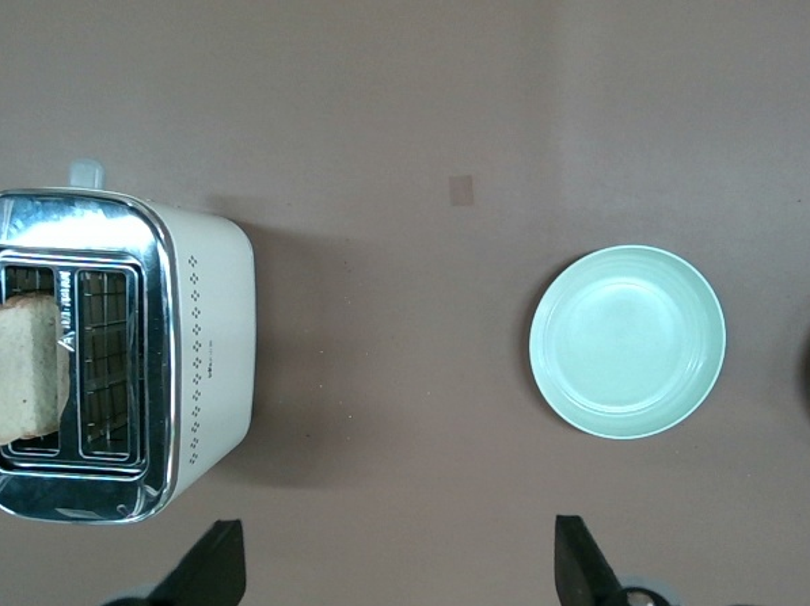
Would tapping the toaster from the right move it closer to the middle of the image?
no
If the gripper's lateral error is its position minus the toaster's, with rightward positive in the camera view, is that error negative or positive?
positive
